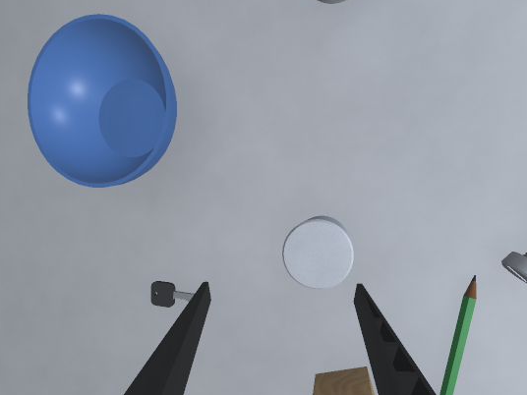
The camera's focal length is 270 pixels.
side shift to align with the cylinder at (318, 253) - Right 2 centimetres
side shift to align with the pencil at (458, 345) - Right 12 centimetres
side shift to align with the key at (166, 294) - Left 10 centimetres
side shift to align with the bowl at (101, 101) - Left 16 centimetres
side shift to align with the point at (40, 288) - Left 24 centimetres
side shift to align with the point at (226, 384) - Left 5 centimetres
